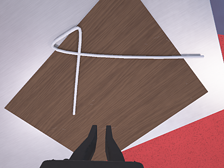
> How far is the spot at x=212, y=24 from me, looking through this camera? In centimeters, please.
28.8
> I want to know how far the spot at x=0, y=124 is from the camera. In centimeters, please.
38.2
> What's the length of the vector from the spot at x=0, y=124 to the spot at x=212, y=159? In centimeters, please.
197.6
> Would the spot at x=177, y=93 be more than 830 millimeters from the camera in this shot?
No
